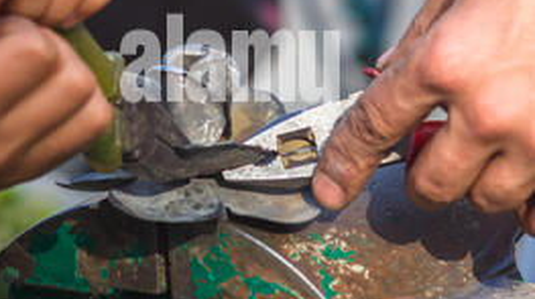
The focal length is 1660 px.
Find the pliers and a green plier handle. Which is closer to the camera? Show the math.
Pliers: pixel (308, 147), depth ≈ 71.7 cm
Green plier handle: pixel (80, 45), depth ≈ 64.1 cm
Compare the depths: 64.1 < 71.7
Closer: green plier handle
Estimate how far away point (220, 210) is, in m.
0.670
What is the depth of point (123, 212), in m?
0.689
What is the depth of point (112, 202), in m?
0.674
